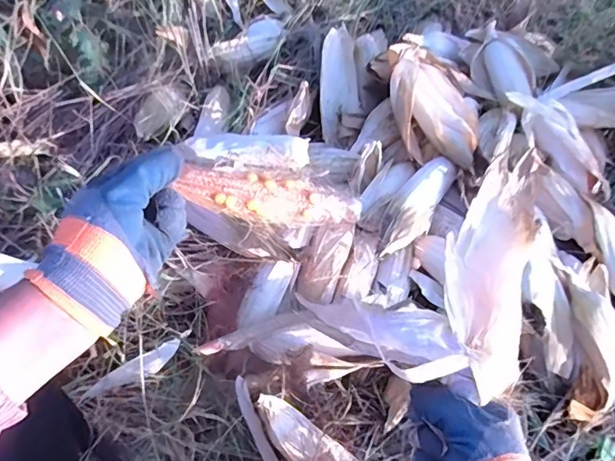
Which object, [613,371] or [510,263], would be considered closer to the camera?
[510,263]

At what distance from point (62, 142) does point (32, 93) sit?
96 mm

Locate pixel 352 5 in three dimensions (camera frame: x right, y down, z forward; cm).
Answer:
(9.7, -49.0, 101.9)

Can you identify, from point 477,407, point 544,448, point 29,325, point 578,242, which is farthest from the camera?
point 578,242

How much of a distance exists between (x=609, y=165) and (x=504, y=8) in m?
0.474

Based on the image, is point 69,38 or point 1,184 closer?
point 1,184

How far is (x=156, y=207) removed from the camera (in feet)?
1.156

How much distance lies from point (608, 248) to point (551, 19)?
2.087 feet

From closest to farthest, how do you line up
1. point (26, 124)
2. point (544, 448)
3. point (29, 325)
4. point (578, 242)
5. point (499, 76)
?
point (29, 325) → point (544, 448) → point (578, 242) → point (26, 124) → point (499, 76)

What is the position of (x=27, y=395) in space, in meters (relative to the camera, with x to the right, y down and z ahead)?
(-0.183, 0.108, 0.305)

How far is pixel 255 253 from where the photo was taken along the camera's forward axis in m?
0.704

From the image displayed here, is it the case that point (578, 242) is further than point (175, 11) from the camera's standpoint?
No

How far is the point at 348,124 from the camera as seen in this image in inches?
34.34

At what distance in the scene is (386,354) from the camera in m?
0.374

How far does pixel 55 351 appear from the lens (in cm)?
30.6

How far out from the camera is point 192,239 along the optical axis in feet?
2.445

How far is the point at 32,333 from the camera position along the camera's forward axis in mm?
294

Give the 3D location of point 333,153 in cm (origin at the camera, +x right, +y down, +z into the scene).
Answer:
(4.5, -13.5, 82.5)

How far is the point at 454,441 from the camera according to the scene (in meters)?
0.330

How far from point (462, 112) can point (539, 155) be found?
14.9cm

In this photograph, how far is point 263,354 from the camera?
632 millimetres

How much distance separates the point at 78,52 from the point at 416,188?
707 millimetres

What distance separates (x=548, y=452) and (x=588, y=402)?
0.310 ft
